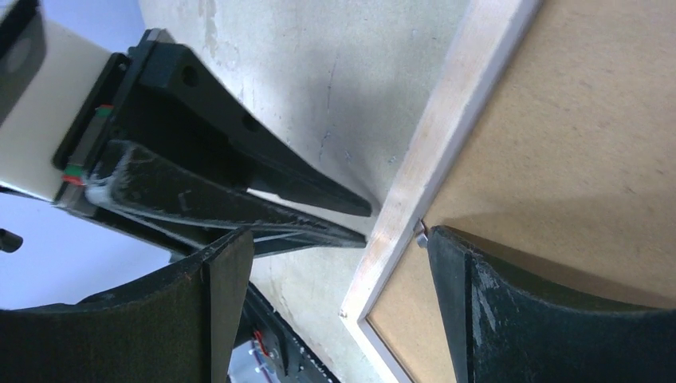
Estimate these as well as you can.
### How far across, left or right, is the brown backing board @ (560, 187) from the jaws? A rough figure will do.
Something like 7 centimeters right.

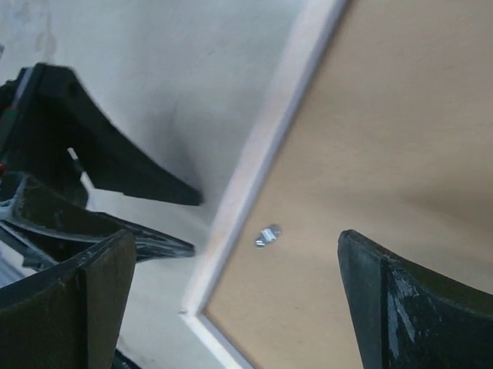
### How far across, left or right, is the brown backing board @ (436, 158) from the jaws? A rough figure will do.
Something like 9 centimeters right.

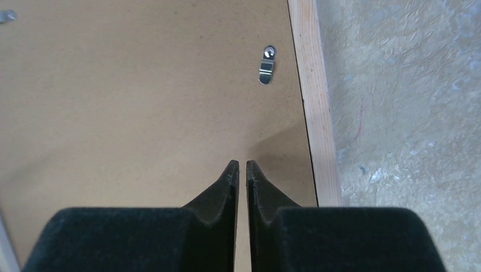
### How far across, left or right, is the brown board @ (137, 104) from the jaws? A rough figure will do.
Something like 8 centimeters left.

